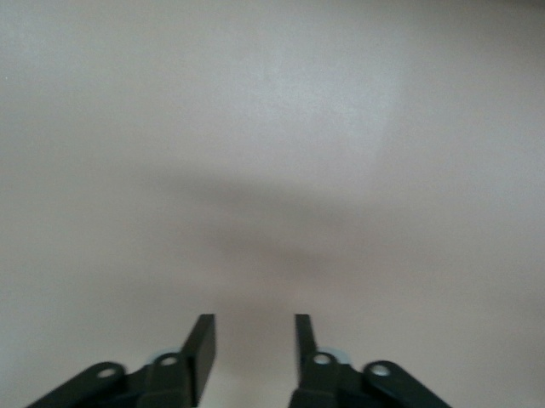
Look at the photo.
Q1. Could you tell me how far apart the spot at pixel 57,145 and the spot at pixel 242,153 really are (cm)?
A1. 27.5

Q2. depth of the spot at pixel 90,314
In cm, please.
A2. 55.0

Q3. the camera and the spot at pixel 169,218 more than 30cm apart?
A3. Yes.

Q4. Based on this photo, what's the distance between the spot at pixel 234,167 and the spot at pixel 370,42 (cm)?
A4. 25.0

Q5. Using depth, how far is the spot at pixel 288,243 from the spot at pixel 90,314 (cm)?
A5. 35.5

Q6. Let me know the depth of the spot at pixel 242,153. In cm, please.
A6. 47.7

Q7. The spot at pixel 57,145 — depth (cm)?
A7. 48.4

